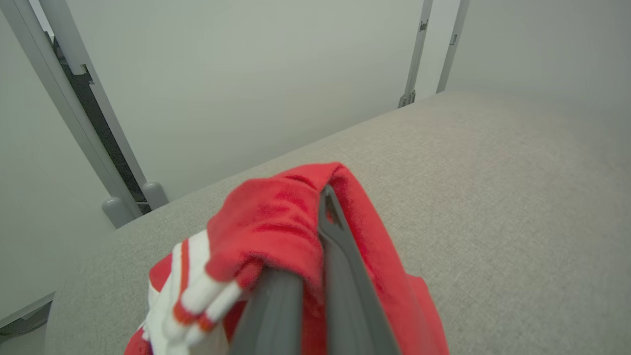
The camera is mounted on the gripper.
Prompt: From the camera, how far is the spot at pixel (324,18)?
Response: approximately 67 centimeters

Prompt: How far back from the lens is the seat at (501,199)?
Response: approximately 32 centimeters

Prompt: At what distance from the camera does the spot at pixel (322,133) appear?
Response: approximately 89 centimeters

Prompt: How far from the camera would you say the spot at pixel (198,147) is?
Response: approximately 61 centimeters

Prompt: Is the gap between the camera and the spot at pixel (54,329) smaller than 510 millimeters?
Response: yes

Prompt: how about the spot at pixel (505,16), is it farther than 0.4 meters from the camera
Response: yes

